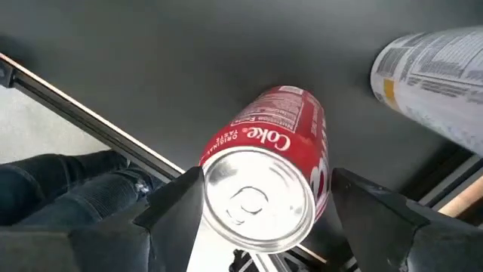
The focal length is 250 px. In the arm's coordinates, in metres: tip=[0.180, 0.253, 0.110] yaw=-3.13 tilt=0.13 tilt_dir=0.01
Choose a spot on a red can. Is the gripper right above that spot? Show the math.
Red can: pixel (263, 181)
Going straight down, the gripper lands at: (268, 179)
Error right in the image ≈ -0.001 m
Error up in the image ≈ 0.003 m
Image right, in the arm's axes = (cos(yaw), sin(yaw)) = (cos(-3.13), sin(-3.13)) = (-1.000, -0.012)
Image up, in the arm's axes = (-sin(yaw), cos(yaw)) = (0.012, -1.000)
Move = error right × image right + error up × image up = -0.001 × (-1.000, -0.012) + 0.003 × (0.012, -1.000) = (0.001, -0.003) m
Goal = tip + move = (0.180, 0.253) + (0.001, -0.003) = (0.181, 0.250) m
Distance to move = √(0.001² + (-0.003)²) = 0.003 m
Lined up (within 0.02 m)? 0.003 < 0.02, so yes
